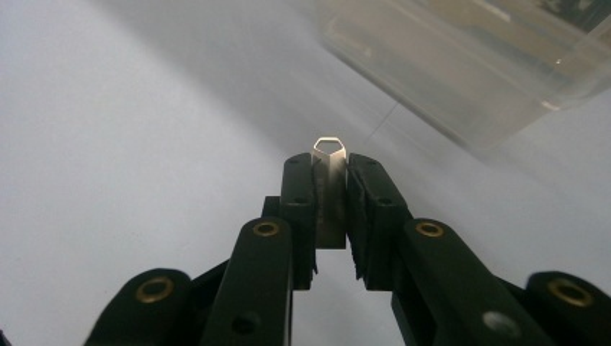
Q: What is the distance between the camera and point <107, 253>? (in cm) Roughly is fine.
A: roughly 18 cm
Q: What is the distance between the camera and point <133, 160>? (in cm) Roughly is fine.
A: roughly 19 cm
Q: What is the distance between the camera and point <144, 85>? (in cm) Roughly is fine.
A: roughly 21 cm
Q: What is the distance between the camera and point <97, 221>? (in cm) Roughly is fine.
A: roughly 18 cm
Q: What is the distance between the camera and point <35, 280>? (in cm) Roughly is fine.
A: roughly 18 cm
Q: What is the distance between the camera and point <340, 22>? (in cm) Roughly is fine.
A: roughly 21 cm
